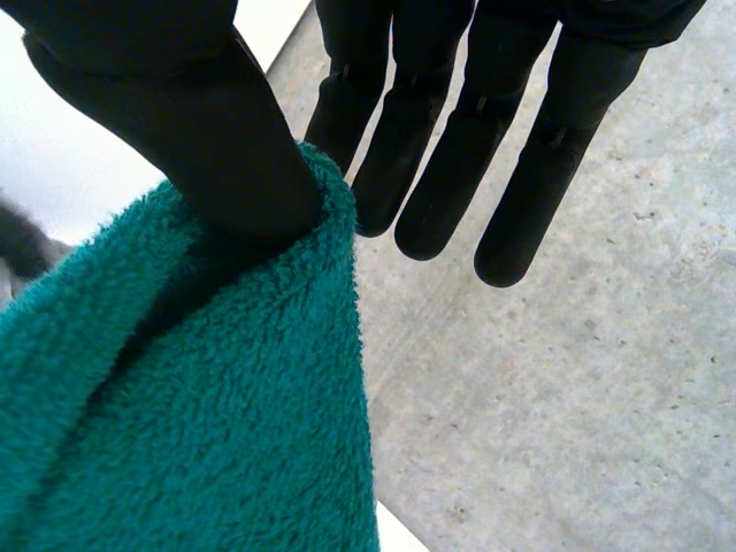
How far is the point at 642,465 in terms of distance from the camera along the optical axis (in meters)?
0.575

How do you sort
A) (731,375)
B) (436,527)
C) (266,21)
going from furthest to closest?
(266,21)
(436,527)
(731,375)

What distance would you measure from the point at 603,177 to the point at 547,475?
42.8 cm

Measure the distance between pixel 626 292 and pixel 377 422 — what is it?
0.414m

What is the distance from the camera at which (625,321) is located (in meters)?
0.610

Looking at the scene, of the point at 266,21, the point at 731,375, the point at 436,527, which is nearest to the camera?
the point at 731,375

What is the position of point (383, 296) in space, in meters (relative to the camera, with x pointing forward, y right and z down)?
(0.760, 0.033, 0.040)

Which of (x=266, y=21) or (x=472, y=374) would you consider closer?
(x=472, y=374)

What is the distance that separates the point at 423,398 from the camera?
703 mm

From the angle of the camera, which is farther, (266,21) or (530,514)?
(266,21)

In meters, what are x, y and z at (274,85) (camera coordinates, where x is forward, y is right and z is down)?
(0.940, -0.187, -0.389)

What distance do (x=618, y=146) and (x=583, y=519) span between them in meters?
0.517

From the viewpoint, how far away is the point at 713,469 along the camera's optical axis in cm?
54.5

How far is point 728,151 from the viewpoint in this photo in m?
0.596

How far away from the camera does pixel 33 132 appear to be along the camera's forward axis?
27.23 inches

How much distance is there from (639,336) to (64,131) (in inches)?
35.97

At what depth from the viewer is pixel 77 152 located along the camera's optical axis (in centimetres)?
75.0

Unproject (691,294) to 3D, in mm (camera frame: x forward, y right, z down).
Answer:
(585, 427, 30)

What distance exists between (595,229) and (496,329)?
201 mm

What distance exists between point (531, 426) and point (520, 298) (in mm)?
182

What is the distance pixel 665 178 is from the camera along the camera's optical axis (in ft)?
2.036

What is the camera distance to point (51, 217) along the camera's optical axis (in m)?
0.765

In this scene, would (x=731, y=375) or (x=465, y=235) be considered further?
(x=465, y=235)
